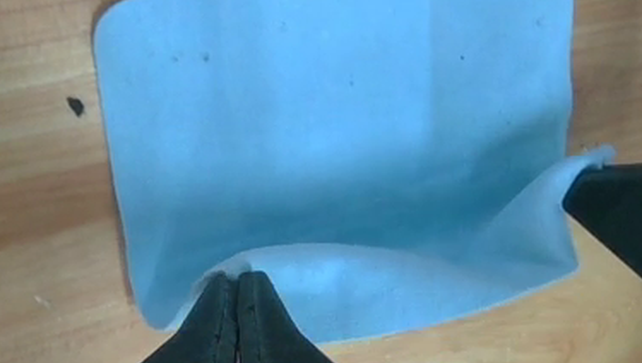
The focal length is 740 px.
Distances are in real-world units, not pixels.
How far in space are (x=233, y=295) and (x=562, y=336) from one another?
0.557ft

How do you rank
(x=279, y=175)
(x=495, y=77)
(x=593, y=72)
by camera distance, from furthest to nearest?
(x=593, y=72)
(x=495, y=77)
(x=279, y=175)

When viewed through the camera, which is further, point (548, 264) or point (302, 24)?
point (548, 264)

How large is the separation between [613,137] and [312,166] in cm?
11.1

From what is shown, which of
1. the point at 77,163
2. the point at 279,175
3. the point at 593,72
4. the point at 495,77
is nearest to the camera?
the point at 77,163

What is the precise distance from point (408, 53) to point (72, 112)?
86 millimetres

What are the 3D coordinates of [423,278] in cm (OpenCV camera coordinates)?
(2.6, 2.5, 19.7)

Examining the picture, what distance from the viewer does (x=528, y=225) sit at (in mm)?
207

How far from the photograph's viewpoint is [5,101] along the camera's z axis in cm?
14.4

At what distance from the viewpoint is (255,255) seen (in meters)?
0.175

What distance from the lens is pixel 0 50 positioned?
0.140m

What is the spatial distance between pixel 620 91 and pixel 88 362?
177mm

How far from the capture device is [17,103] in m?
0.145

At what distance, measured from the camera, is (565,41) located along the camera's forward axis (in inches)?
8.64

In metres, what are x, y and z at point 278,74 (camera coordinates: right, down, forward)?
(-0.011, -0.025, 0.174)

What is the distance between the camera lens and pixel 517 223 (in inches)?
8.22

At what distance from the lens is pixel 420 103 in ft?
0.651

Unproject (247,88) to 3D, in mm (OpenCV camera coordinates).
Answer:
(-17, -22, 171)

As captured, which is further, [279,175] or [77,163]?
[279,175]

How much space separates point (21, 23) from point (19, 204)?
0.038m

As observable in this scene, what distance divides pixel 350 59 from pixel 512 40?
0.171 ft

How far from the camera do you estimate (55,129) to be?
0.494 ft
